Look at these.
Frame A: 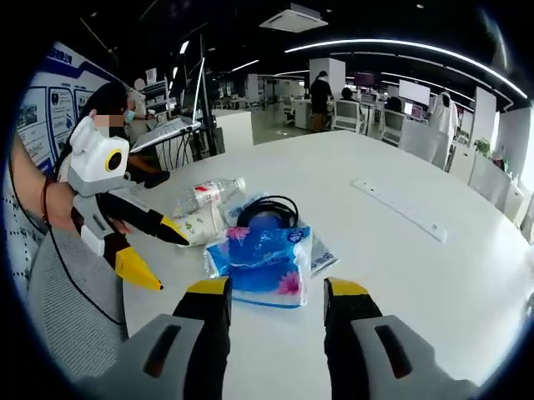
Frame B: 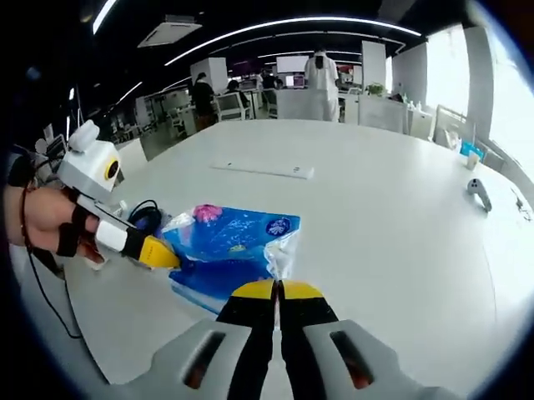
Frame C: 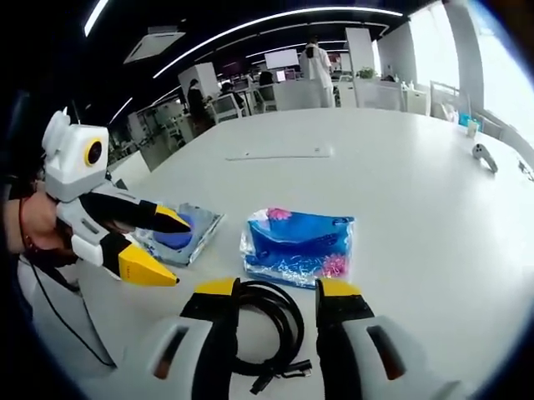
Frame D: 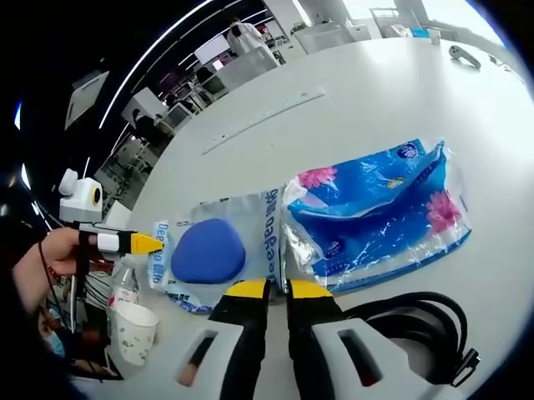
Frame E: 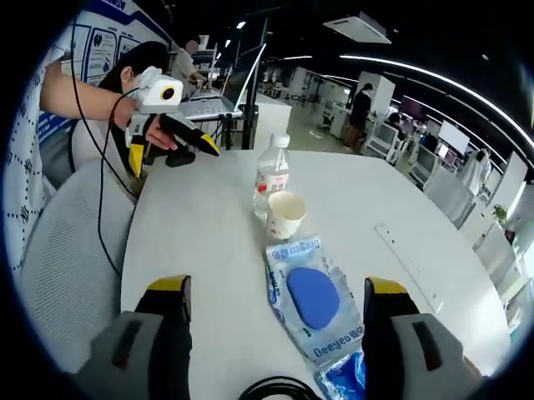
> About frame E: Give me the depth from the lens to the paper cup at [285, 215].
Approximately 0.9 feet.
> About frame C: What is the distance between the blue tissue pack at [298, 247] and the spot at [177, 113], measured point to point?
~18.9 feet
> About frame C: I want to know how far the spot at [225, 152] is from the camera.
Estimated at 1.8 feet.
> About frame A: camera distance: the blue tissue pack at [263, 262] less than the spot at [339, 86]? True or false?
True
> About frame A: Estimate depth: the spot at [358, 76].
Estimated at 8.5 feet.
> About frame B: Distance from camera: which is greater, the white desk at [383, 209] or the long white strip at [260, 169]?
The more distant is the long white strip.
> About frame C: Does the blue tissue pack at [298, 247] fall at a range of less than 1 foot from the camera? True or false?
True
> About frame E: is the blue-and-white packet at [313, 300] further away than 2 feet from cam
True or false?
False
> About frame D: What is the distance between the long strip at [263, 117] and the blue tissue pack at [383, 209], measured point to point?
About 1.0 feet, straight-line.
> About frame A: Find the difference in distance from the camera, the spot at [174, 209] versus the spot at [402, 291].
The spot at [174, 209] is 0.6 feet farther back.
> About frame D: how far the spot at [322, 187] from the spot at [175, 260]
About 0.6 feet apart.
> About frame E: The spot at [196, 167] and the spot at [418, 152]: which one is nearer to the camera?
Closer: the spot at [196, 167]
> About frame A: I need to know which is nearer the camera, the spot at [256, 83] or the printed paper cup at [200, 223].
Going with the printed paper cup at [200, 223].
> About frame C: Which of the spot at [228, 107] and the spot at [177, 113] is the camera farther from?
That's the spot at [177, 113].
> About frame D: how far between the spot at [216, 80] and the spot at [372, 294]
That's roughly 9.1 feet.
